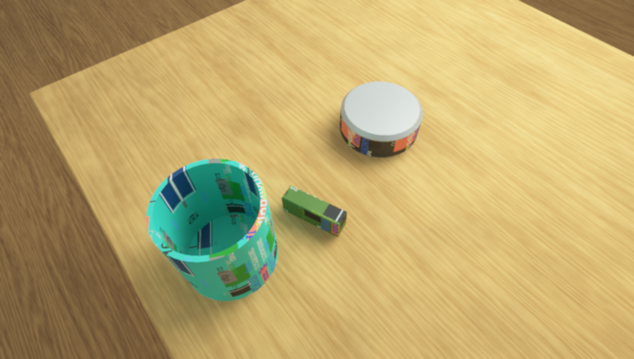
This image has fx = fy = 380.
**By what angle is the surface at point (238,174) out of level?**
90°

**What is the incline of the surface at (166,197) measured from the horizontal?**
90°

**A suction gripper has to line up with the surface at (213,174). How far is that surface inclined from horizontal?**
90°

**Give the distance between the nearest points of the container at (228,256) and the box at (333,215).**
21 millimeters

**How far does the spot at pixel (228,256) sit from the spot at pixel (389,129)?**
204 millimeters

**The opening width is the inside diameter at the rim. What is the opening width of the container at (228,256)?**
76 millimeters

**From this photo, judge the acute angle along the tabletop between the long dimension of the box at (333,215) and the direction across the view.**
29°

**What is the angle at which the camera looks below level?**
56°

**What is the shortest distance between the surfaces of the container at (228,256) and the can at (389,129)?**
121 millimeters

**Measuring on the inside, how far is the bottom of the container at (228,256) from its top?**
80 millimeters

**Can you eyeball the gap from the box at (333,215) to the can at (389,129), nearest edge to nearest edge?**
79 millimeters

